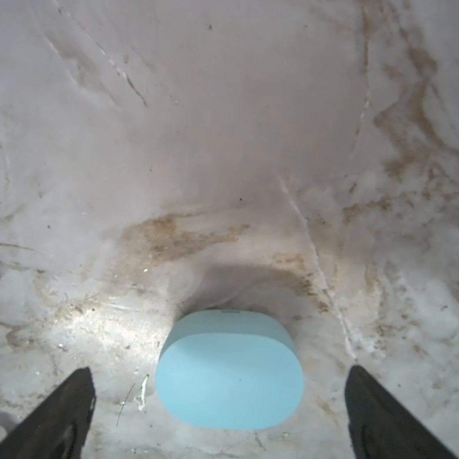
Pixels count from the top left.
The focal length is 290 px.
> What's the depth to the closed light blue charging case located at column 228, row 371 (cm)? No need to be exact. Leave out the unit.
11
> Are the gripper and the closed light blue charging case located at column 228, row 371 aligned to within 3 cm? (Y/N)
Y
